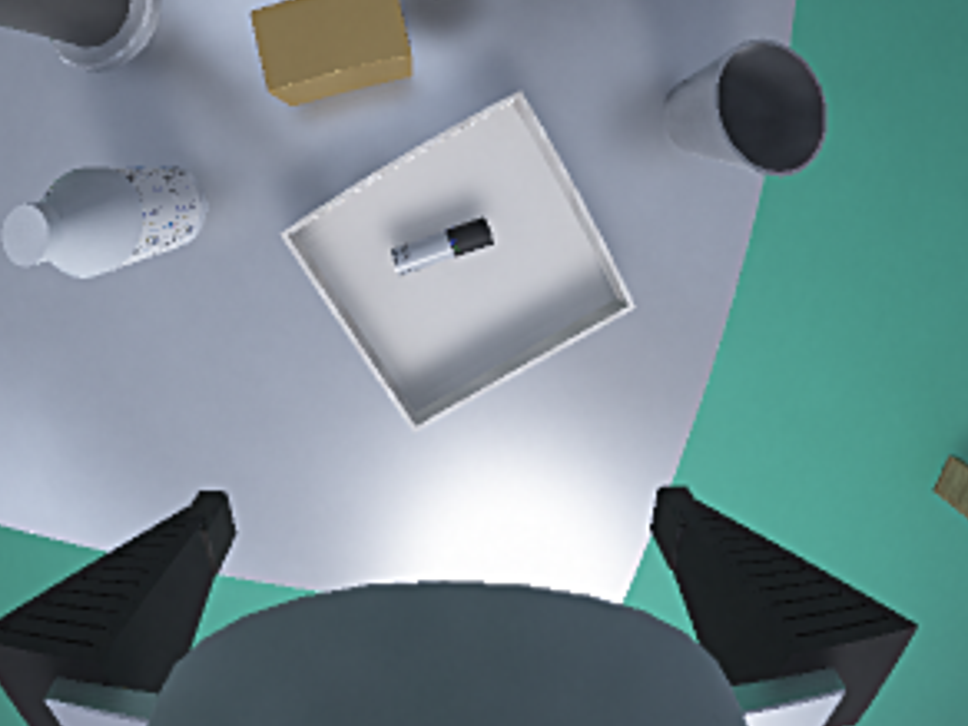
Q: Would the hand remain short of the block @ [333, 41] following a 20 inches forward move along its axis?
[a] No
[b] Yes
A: a
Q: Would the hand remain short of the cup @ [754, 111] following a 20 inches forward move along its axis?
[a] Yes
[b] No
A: b
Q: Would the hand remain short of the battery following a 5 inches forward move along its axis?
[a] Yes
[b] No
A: a
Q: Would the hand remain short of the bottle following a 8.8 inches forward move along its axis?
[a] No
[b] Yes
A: a
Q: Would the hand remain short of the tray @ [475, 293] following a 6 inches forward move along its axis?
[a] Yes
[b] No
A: a
